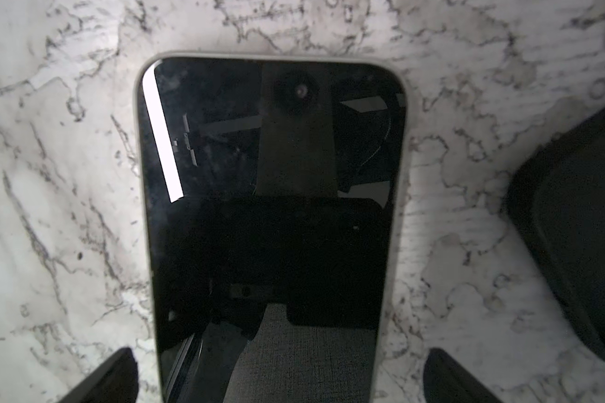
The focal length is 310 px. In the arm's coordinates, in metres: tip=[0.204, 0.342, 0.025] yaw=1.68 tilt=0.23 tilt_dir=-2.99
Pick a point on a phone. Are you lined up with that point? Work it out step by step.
Phone: at (271, 140)
Going straight down, the gripper lands at: (278, 337)
Error right in the picture ≈ -0.001 m
Error up in the picture ≈ 0.063 m
Picture right, in the arm's axes = (cos(yaw), sin(yaw)) = (cos(1.68), sin(1.68)) = (-0.109, 0.994)
Picture up, in the arm's axes = (-sin(yaw), cos(yaw)) = (-0.994, -0.109)
Move = error right × picture right + error up × picture up = -0.001 × (-0.109, 0.994) + 0.063 × (-0.994, -0.109) = (-0.063, -0.008) m
New position = tip + move = (0.204, 0.342) + (-0.063, -0.008) = (0.141, 0.334) m
Length of the move = √((-0.063)² + (-0.008)²) = 0.064 m
Lined up (within 0.02 m)? 0.064 ≥ 0.02, so no
